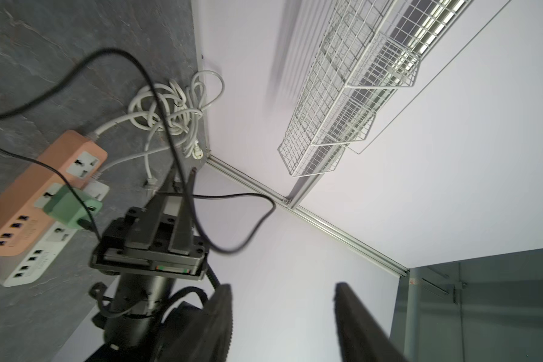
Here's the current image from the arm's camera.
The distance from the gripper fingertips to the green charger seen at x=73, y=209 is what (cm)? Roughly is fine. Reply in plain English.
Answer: Straight-line range from the fingertips to the green charger seen at x=73, y=209: 32 centimeters.
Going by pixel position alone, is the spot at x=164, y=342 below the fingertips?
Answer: Yes.
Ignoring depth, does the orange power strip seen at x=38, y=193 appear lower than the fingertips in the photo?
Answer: No.
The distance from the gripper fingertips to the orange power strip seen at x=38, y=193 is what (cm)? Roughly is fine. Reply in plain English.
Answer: Straight-line range from the fingertips to the orange power strip seen at x=38, y=193: 34 centimeters.
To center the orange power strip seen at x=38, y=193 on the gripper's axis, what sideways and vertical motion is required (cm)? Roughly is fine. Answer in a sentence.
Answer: The in-plane displacement from the gripper axis to the orange power strip seen at x=38, y=193 amounts to 30 centimeters to the left and 4 centimeters down.
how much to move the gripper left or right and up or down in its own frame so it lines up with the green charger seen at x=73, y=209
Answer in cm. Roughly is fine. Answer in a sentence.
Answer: The in-plane displacement from the gripper axis to the green charger seen at x=73, y=209 amounts to 27 centimeters to the left and 7 centimeters down.
